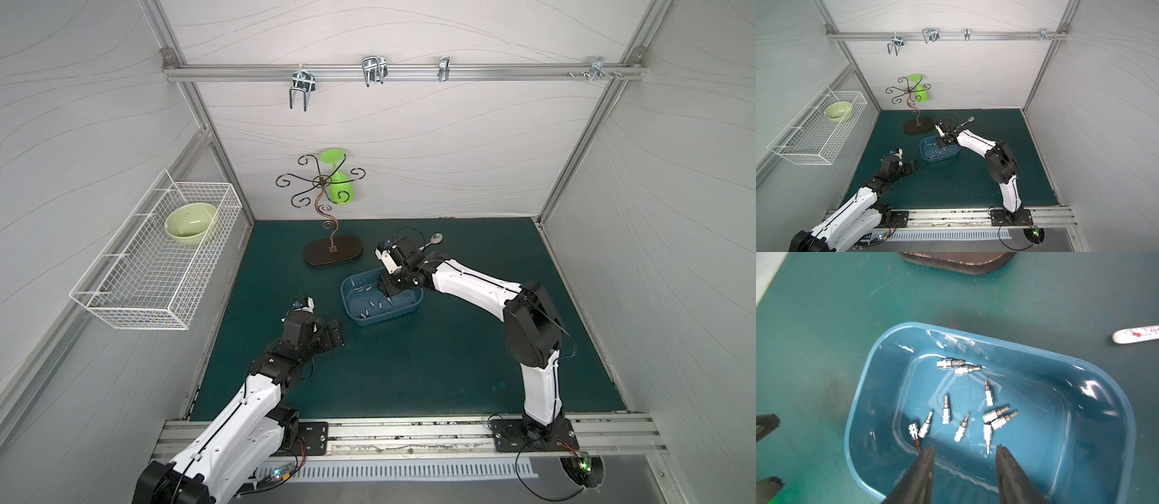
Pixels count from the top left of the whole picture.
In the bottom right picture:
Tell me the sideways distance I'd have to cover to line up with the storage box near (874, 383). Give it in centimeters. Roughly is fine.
11 left

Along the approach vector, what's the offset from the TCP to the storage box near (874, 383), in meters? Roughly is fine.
0.08

